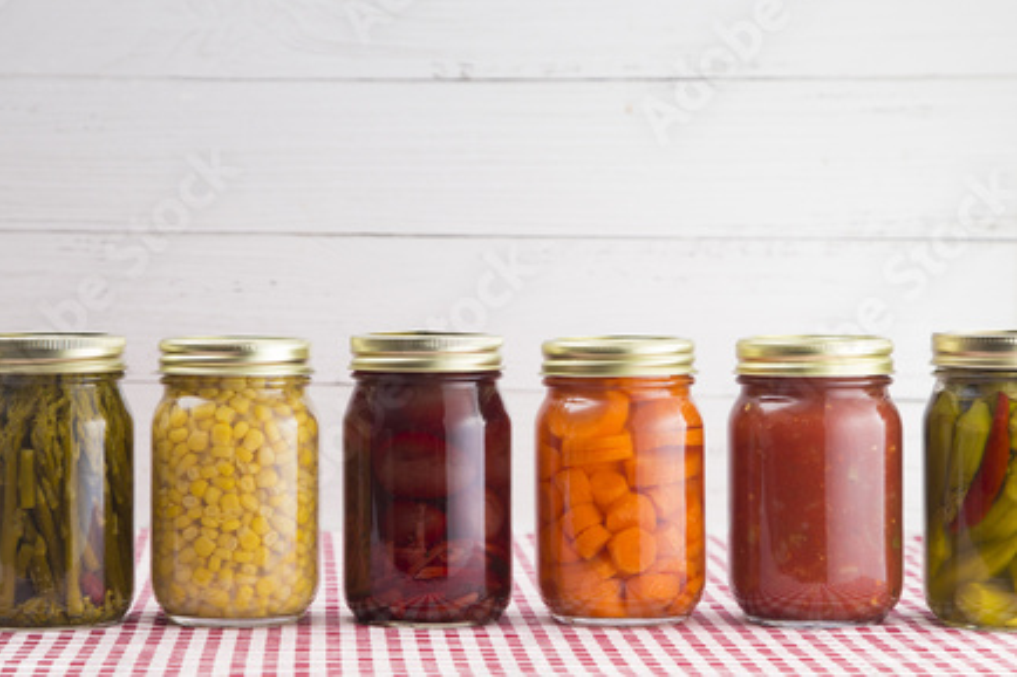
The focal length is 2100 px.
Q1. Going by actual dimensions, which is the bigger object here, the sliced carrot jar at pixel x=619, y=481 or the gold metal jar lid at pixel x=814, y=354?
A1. That would be the sliced carrot jar.

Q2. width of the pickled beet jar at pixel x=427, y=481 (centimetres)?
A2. The pickled beet jar at pixel x=427, y=481: about 7.3 centimetres.

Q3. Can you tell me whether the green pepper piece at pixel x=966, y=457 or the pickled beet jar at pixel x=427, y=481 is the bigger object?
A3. It's the pickled beet jar.

